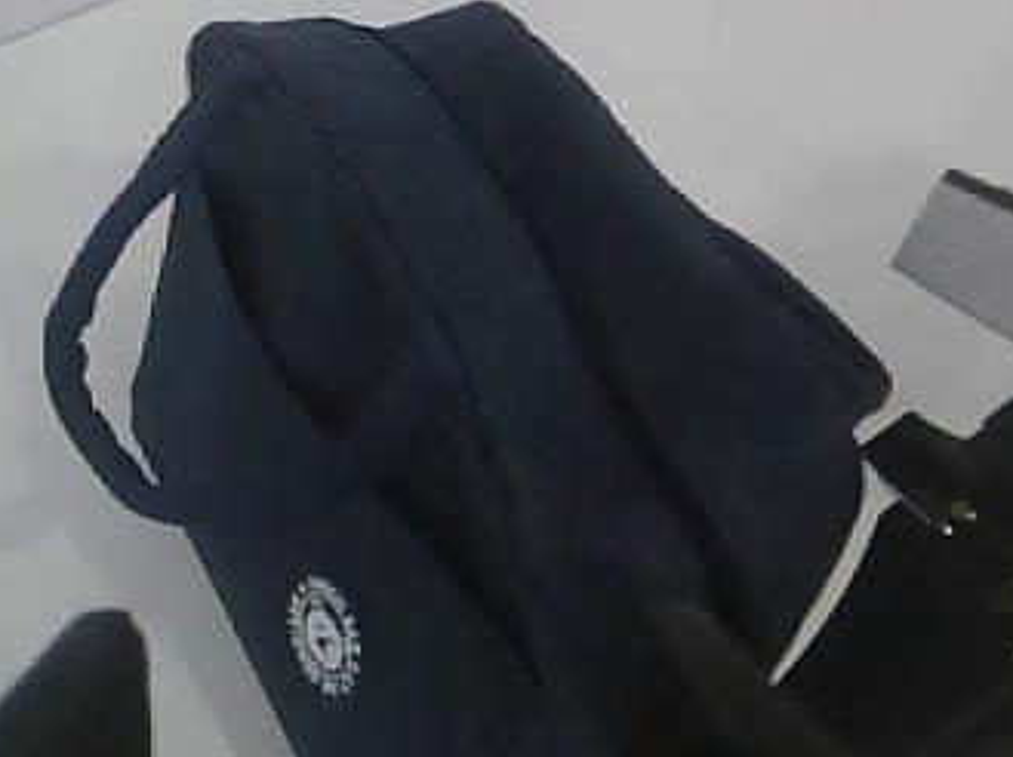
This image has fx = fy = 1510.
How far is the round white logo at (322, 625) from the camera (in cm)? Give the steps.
Real span ~ 3.4 cm
Edge pixels: (310, 575), (340, 695)
Span in the image = sqrt((340 - 310)**2 + (695 - 575)**2) = 124 px
Distance = focal length * real span / span in the image = 1510 * 3.4 / 124 = 41.4 cm
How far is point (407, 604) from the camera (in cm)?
37.8
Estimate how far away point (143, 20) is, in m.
0.724
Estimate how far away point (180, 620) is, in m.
0.514
